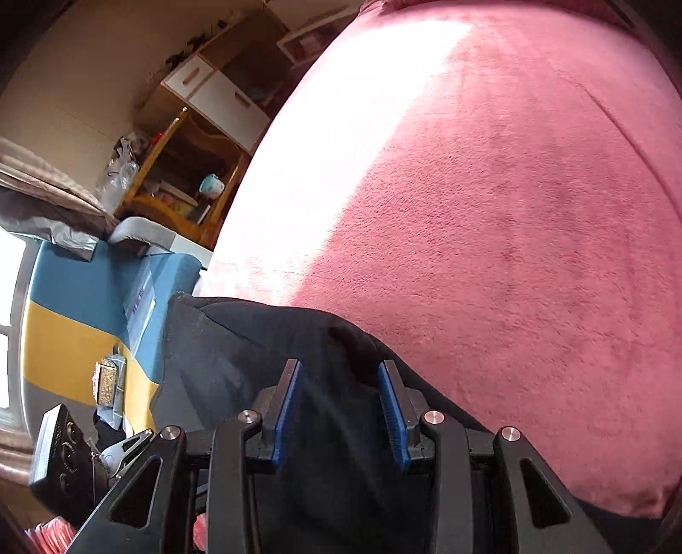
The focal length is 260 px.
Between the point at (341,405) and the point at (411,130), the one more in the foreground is the point at (341,405).
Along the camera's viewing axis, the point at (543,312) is 11.8 cm out.
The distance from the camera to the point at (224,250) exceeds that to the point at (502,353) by 16.7 cm.
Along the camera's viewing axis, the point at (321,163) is 24.8 cm out.
